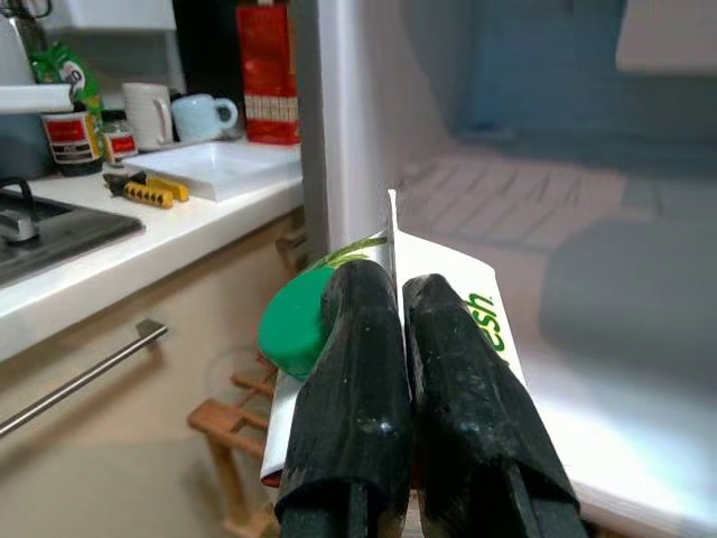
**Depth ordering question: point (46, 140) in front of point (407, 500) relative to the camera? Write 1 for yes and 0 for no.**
0

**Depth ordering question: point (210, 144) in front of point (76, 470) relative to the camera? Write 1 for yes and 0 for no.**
0

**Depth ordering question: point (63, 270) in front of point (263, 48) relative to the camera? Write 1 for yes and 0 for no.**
1

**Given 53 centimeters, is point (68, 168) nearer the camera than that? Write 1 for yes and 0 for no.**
0

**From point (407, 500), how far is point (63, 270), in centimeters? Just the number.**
43.7

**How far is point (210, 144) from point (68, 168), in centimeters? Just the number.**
22.0

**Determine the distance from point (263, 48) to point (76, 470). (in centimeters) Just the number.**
68.4

